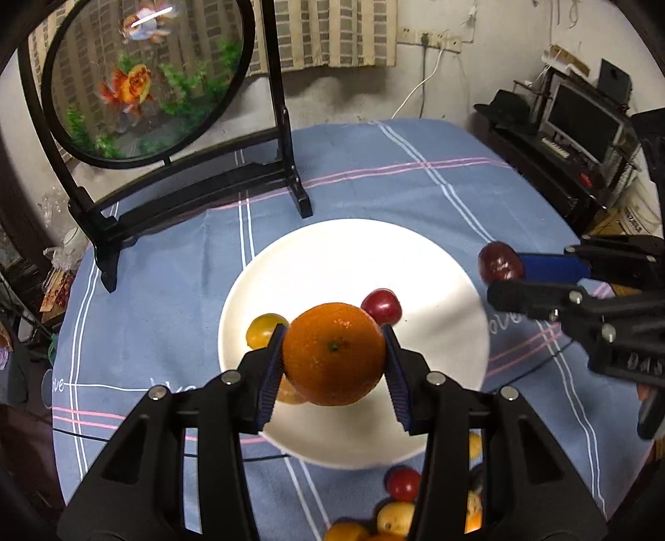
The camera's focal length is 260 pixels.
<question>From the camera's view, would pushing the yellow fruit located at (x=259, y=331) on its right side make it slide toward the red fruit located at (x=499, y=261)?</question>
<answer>No</answer>
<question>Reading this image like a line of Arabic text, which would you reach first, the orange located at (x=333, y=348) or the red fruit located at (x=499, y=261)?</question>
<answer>The red fruit</answer>
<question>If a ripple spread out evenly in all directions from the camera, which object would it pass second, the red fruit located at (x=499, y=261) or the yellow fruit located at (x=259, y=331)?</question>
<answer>The yellow fruit</answer>
